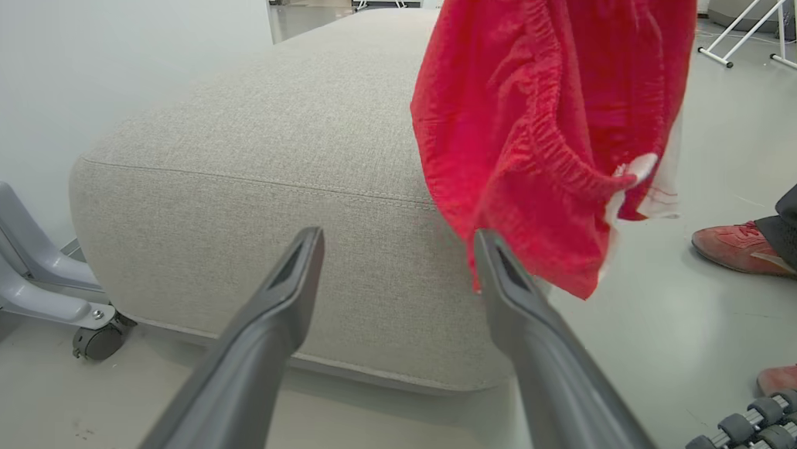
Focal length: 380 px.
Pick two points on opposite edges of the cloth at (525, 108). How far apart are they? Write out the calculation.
True span ≈ 14.4 cm
Endpoints: (414, 93), (670, 129)
Apparent span = √((670 − 414)² + (129 − 93)²) = 259 px
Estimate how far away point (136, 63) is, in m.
0.756
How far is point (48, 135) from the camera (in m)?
0.607
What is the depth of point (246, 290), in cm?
38.8
